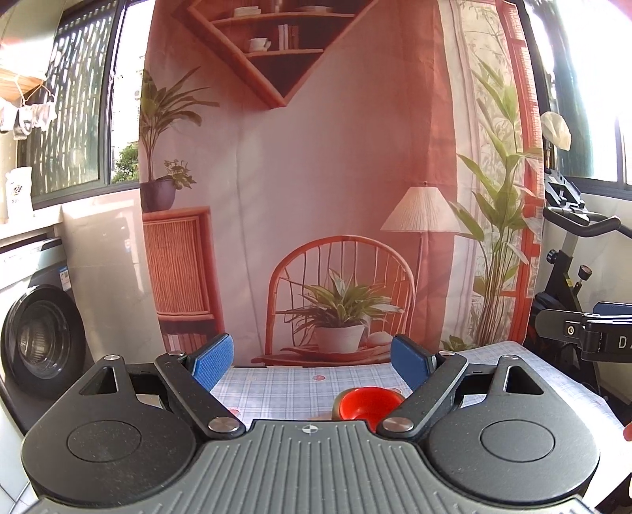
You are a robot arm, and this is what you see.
Give me the depth of the spot at (x=152, y=116). No need to be exact. Answer: It's 65 cm away.
The pale blue checked tablecloth at pixel (x=284, y=389) is less than 30 cm from camera, true? Yes or no? Answer: no
the depth at the spot at (x=425, y=392)? No need to be exact. Answer: Maybe 7 cm.
What is the true 3D distance from the pale blue checked tablecloth at pixel (x=284, y=389) to the spot at (x=152, y=116)? No need to be exact. Answer: That's roughly 79 cm.
camera to the spot at (x=295, y=369) distance pls
No need to be exact. Answer: 74 cm, roughly.
